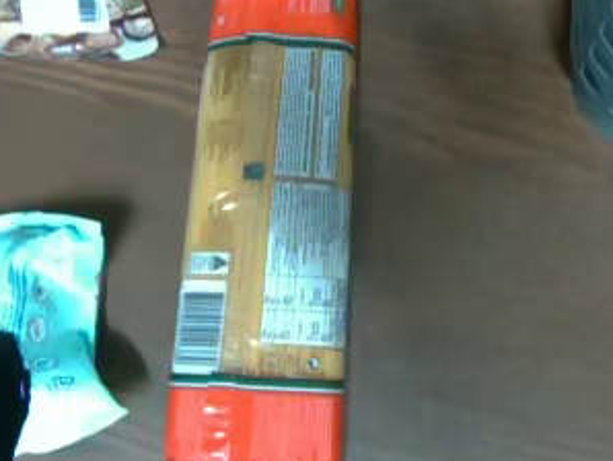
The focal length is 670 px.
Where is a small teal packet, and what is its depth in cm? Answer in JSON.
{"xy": [42, 322], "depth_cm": 32.4}
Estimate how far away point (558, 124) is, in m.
0.393
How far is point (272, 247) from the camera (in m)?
0.334
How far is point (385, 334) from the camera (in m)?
0.352
